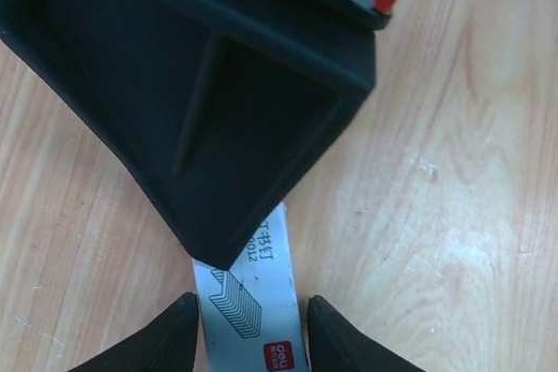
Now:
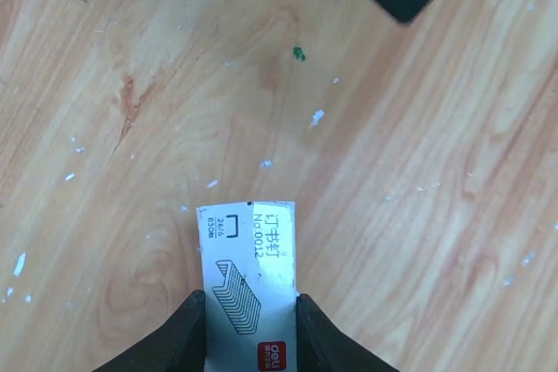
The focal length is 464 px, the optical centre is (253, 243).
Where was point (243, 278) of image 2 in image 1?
moved
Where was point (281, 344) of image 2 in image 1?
moved
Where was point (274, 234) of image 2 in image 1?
moved
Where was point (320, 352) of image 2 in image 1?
on the gripper
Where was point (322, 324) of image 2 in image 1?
on the gripper
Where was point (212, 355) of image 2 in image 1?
on the gripper
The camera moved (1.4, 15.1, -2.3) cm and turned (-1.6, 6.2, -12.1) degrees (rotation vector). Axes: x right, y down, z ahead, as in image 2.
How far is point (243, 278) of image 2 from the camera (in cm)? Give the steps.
Match in image 1: it moved, so can't triangulate
Estimated depth ≈ 13.7 cm
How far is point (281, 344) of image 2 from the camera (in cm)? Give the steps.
Match in image 1: it moved, so can't triangulate
Estimated depth ≈ 13.5 cm
